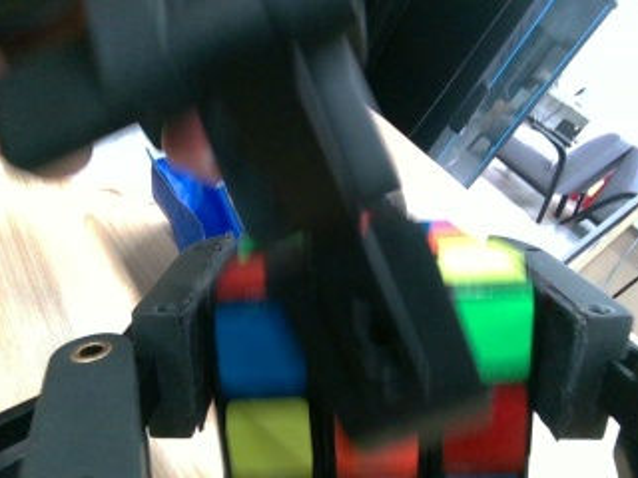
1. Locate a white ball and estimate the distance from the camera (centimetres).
I can't tell, because I don't see any white ball.
